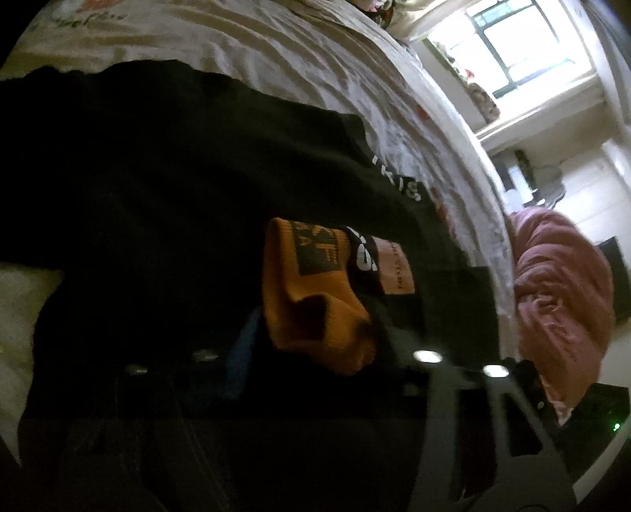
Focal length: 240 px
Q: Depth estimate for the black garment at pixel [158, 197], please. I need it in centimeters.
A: 9.3
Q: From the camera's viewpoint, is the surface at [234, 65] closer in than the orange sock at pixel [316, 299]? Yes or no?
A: no
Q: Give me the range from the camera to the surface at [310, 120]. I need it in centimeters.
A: 18.0
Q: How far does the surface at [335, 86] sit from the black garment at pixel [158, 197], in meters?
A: 0.251
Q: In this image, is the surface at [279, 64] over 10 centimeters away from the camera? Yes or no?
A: yes
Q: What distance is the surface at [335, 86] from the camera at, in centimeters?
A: 24.4
